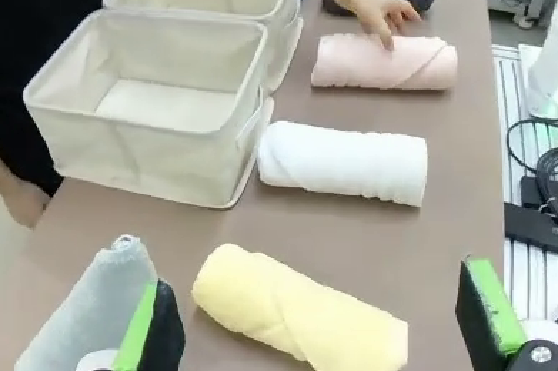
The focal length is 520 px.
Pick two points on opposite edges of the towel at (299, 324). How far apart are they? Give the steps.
Actual size ≈ 7.5 cm
Edge pixels: (286, 351), (319, 284)
Size in the image = √((319 - 286)² + (351 - 284)²) = 75 px
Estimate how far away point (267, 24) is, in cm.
71.0
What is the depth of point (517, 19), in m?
2.321
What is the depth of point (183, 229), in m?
0.637
